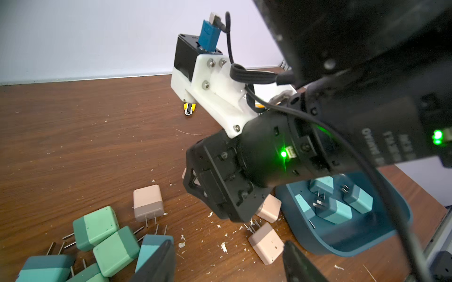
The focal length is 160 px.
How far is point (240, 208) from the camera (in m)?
0.116
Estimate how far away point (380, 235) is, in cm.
26.6
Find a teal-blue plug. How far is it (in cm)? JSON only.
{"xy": [357, 197], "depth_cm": 33.5}
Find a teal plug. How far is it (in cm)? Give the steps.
Pixel: (333, 210)
Edges: (327, 220), (337, 200)
Size in the image = sqrt((337 - 327)^2 + (220 - 200)^2) = 22 px
Physical size: about 4.2 cm
Depth = focal length * physical size / size in the image = 160 * 4.2 / 22 = 30.5 cm
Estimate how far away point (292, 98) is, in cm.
9.9
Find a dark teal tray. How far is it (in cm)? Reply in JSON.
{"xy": [344, 239], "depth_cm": 30.0}
